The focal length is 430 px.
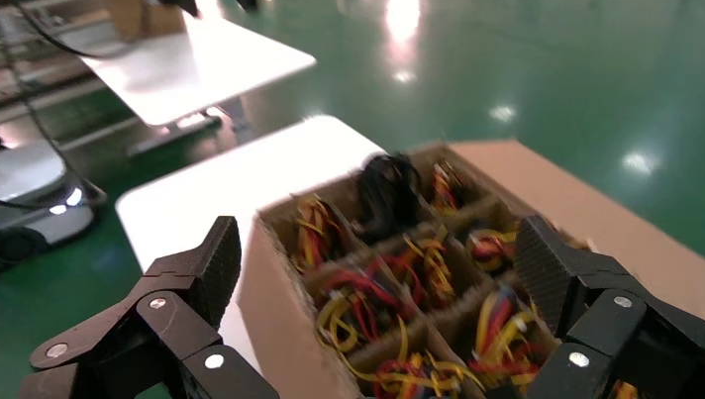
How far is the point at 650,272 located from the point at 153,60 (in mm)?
1493

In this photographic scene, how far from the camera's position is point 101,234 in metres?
1.518

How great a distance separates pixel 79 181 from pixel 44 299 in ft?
1.428

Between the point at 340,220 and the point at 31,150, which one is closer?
the point at 340,220

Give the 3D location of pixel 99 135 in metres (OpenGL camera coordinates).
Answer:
(-1.104, 0.281, -1.864)

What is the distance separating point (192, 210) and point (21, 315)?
0.870 meters

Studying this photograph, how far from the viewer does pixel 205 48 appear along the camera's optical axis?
149.1 centimetres

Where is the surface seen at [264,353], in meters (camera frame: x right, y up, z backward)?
(-0.089, -0.156, -0.433)

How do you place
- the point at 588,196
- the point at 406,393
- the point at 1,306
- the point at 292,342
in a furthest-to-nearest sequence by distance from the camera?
the point at 1,306 > the point at 588,196 > the point at 292,342 > the point at 406,393

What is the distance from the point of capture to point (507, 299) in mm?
331

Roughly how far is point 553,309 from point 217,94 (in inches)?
47.51

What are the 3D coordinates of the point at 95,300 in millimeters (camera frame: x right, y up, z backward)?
(-785, -309, -1297)

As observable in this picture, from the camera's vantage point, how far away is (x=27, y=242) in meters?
1.390

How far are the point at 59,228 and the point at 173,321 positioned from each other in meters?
1.660

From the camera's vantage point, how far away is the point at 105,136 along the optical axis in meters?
1.994

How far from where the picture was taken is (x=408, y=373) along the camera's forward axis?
30.7 cm

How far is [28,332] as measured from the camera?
121.3 cm

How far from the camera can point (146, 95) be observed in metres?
1.222

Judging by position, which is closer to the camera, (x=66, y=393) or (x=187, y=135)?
(x=66, y=393)

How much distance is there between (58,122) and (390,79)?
5.553 ft

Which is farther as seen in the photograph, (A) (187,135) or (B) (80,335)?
(A) (187,135)

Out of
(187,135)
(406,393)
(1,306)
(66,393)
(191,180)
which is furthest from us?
(187,135)

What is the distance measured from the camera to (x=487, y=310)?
1.080ft
